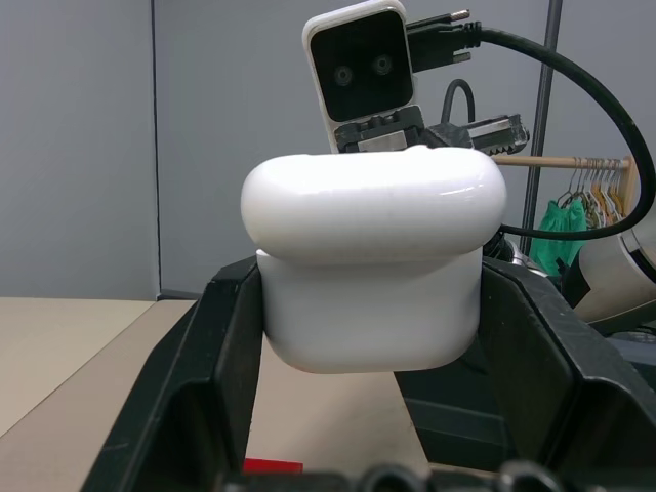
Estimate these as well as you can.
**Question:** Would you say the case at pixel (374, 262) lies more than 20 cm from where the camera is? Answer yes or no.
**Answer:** no

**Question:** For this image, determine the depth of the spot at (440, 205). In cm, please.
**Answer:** 7.3

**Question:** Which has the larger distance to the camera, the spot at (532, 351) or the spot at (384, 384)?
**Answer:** spot at (384, 384)

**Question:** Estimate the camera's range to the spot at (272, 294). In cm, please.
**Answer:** 9.1

